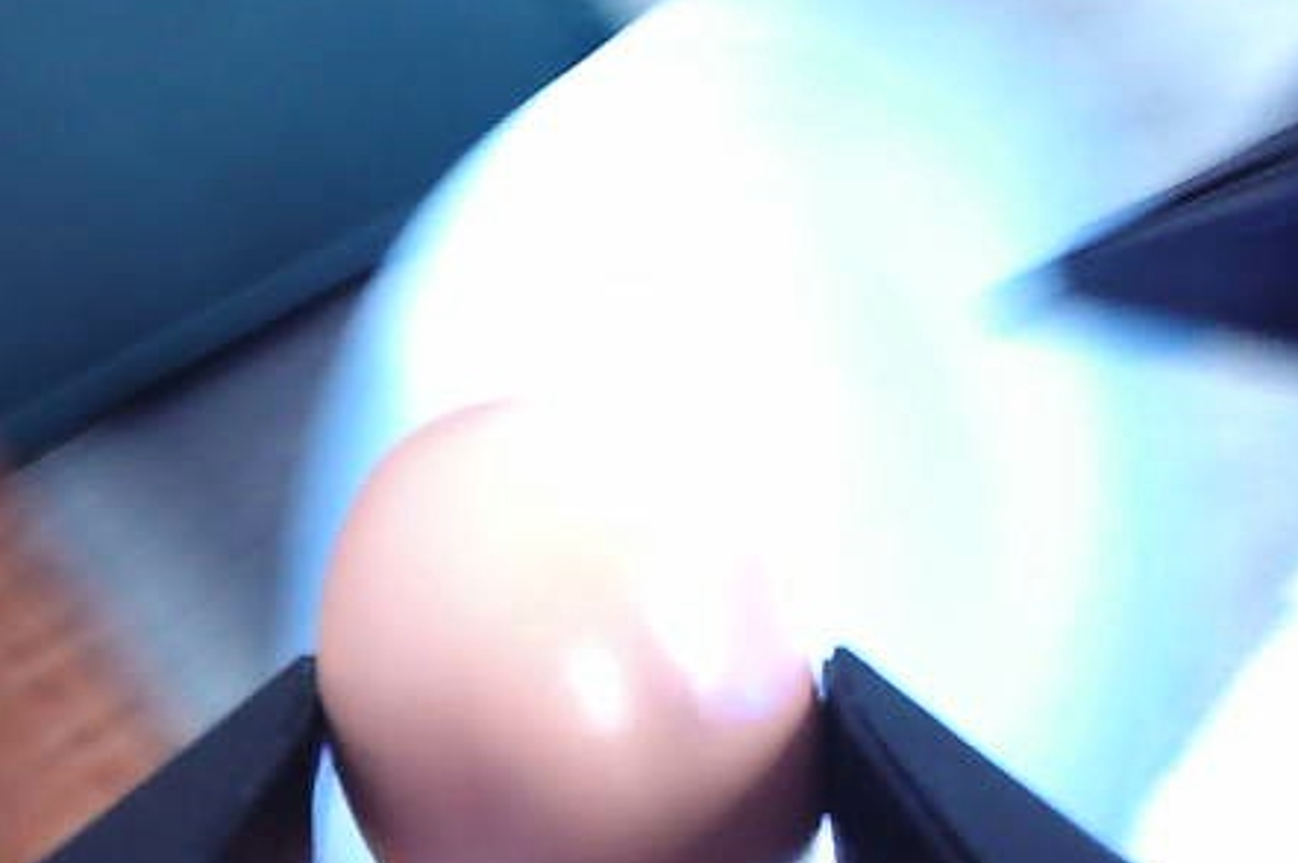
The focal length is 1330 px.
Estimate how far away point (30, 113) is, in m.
0.372
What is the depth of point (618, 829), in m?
0.106
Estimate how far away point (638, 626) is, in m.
0.106
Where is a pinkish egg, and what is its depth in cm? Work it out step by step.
Location: (574, 705)
Endpoints: (351, 797), (781, 623)
Size in pixels = sqrt((781 - 351)^2 + (797 - 623)^2) = 464 px
Actual size ≈ 3.9 cm
Depth = focal length * actual size / size in pixels = 1330 * 3.9 / 464 = 11.2 cm
